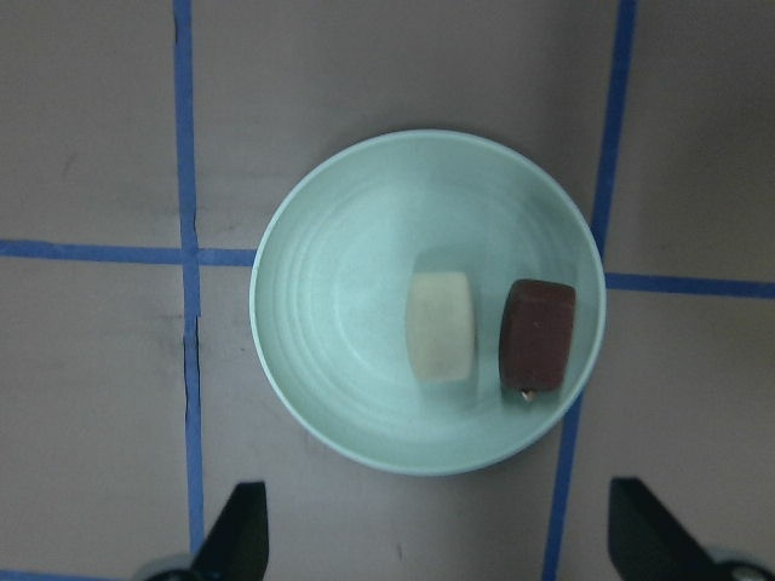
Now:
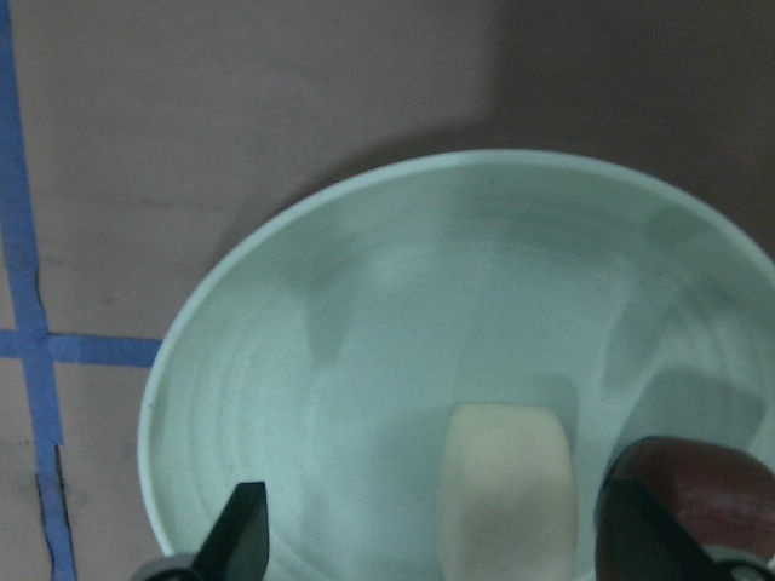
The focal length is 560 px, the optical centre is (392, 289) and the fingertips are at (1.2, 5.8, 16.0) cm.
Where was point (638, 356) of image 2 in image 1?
[507, 242]
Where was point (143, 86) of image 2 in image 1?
[250, 118]
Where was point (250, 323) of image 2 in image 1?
[303, 234]
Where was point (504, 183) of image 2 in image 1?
[423, 149]
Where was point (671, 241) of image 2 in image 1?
[511, 177]
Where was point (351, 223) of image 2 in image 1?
[352, 175]
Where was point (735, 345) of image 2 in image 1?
[555, 233]
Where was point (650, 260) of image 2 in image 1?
[504, 189]
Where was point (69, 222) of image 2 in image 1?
[213, 187]
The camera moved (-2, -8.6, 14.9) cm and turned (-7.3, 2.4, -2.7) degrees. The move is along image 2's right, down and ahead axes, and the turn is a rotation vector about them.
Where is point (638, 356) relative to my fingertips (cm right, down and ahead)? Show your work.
Match in image 1: (507, 242)
Lens distortion: small
Corrected for the turn = (507, 242) rotated by (7.3, -2.4, 2.7) degrees = (488, 175)
Shift in y = 175 - 356 = -181 px
Pixels from centre = 175 - 289 = -114 px
Depth = (focal length * move down - pixels from centre * move ahead) / shift = (560 * (-8.6) - (-114) * 14.9) / (-181) = (-4816 - (-1698.6)) / (-181) = -3117.4 / (-181) = 17.2 cm
Right of the camera = (x - centre x) * depth / focal length = (638 - 392) * 17.2 / 560 = 7.6 cm
Down from the camera = (y - centre y) * depth / focal length = (356 - 289) * 17.2 / 560 = 2.1 cm
Offset = (right, down, depth) - fingertips = (7.6, 2.1, 17.2) - (1.2, 5.8, 16.0) = (6.4, -3.7, 1.2) cm
Would closing now pinch that exact spot? no
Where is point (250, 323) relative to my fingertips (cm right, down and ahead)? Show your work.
Match in image 1: (303, 234)
Lens distortion: small
Corrected for the turn = (303, 234) rotated by (7.3, -2.4, 2.7) degrees = (281, 155)
Shift in y = 155 - 323 = -168 px
Pixels from centre = 155 - 289 = -134 px
Depth = (focal length * move down - pixels from centre * move ahead) / shift = (560 * (-8.6) - (-134) * 14.9) / (-168) = (-4816 - (-1996.6)) / (-168) = -2819.4 / (-168) = 16.8 cm
Right of the camera = (x - centre x) * depth / focal length = (250 - 392) * 16.8 / 560 = -4.3 cm
Down from the camera = (y - centre y) * depth / focal length = (323 - 289) * 16.8 / 560 = 1.0 cm
Offset = (right, down, depth) - fingertips = (-4.3, 1.0, 16.8) - (1.2, 5.8, 16.0) = (-5.5, -4.8, 0.8) cm
Would closing now pinch that exact spot? no
